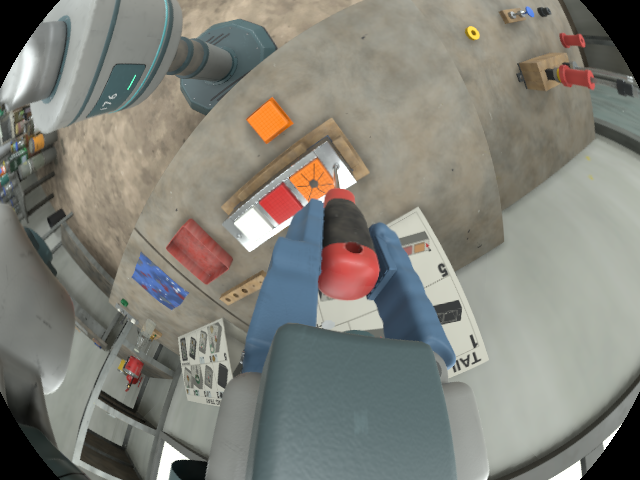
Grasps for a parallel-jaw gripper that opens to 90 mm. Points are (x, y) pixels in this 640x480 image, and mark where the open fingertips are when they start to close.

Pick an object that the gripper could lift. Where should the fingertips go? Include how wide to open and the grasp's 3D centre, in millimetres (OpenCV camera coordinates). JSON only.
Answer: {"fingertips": [[253, 133], [286, 107]], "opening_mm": 69, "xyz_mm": [-79, -188, 293]}

